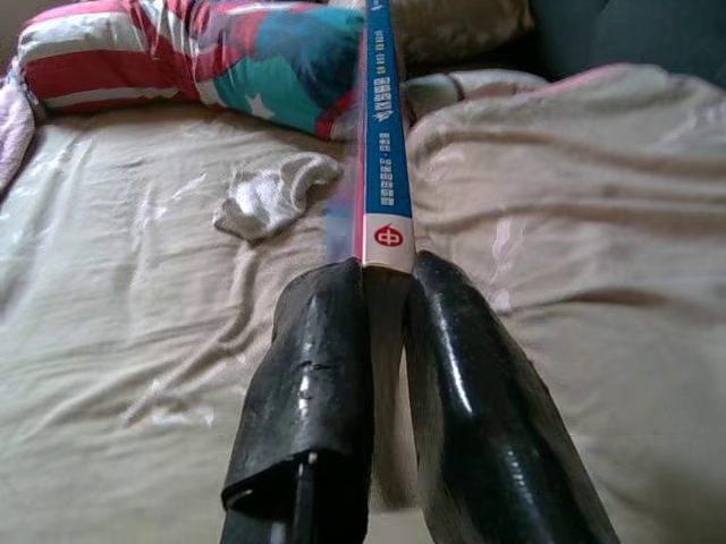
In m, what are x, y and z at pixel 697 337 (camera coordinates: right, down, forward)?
(0.235, 0.048, 0.312)

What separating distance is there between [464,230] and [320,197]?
10.74 inches

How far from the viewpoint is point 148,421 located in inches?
17.47

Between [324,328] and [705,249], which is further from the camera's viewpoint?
[705,249]

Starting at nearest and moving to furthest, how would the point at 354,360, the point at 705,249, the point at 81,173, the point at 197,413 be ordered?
the point at 354,360 → the point at 705,249 → the point at 197,413 → the point at 81,173

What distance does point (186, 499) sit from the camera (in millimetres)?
381

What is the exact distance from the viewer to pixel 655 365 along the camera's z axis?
0.31 m

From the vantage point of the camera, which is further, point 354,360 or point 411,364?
point 411,364

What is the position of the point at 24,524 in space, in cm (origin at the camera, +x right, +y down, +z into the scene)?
(-27.9, 21.4, 38.0)

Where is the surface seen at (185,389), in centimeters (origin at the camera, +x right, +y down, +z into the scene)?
(-18.0, 12.6, 46.8)

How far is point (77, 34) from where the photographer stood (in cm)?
89.4

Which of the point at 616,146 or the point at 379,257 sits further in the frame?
the point at 616,146

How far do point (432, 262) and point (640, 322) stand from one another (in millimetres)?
316

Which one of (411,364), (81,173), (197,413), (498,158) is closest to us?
(411,364)

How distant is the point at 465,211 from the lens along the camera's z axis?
510mm

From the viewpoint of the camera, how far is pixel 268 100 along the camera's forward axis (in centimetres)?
79.2

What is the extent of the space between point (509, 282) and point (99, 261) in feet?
1.80

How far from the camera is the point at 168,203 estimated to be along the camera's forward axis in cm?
73.0

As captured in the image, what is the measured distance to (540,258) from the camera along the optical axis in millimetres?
414

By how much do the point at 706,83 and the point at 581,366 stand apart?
44.7 cm

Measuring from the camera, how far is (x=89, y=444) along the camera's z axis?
0.43 m

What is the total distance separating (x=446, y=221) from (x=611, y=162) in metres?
0.18

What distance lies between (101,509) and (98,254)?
1.257ft
